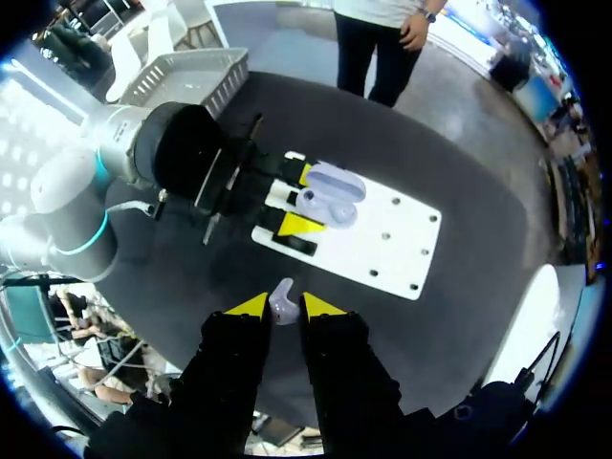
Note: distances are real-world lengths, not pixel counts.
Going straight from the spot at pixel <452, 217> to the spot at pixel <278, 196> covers 31.9 cm.
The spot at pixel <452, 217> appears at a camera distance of 29.0 cm.
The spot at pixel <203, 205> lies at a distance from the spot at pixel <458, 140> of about 162.0 cm.
